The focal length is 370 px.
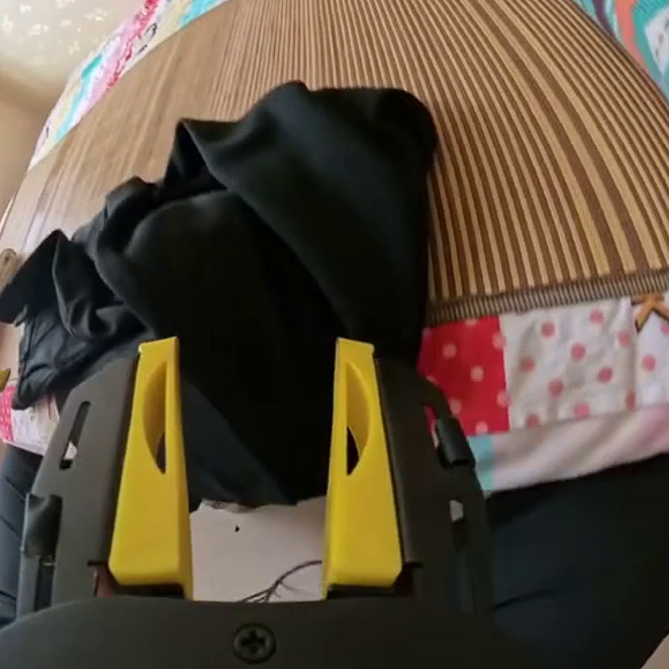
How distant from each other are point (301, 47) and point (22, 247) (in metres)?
0.761

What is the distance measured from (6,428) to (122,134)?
55.0 cm

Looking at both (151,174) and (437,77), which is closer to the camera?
(437,77)

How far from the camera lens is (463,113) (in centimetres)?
24.4

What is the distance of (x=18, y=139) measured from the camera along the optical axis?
1221 millimetres

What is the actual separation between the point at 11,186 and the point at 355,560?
197.7 cm

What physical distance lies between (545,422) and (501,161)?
0.515ft

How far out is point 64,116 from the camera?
936 mm

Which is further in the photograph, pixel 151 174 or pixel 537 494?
pixel 151 174

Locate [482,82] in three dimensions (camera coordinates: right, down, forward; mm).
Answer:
(121, -188, 245)

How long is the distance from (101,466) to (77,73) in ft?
5.922

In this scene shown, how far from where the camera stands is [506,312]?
0.625 feet

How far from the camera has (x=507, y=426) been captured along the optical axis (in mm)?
181

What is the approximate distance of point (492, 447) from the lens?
0.188 meters

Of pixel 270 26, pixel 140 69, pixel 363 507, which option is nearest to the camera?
pixel 363 507

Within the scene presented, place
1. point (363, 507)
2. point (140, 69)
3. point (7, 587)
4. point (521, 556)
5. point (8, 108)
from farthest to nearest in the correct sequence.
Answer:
point (8, 108) → point (140, 69) → point (7, 587) → point (521, 556) → point (363, 507)

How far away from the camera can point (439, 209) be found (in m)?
0.227

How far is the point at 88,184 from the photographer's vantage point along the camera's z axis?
0.550m

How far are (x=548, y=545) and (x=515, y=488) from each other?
37 mm

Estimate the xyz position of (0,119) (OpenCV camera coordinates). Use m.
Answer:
(-1.500, -1.070, 1.137)

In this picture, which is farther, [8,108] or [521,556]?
[8,108]

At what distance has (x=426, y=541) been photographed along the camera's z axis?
0.216ft

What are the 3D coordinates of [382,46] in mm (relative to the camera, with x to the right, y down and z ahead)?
(60, -276, 309)
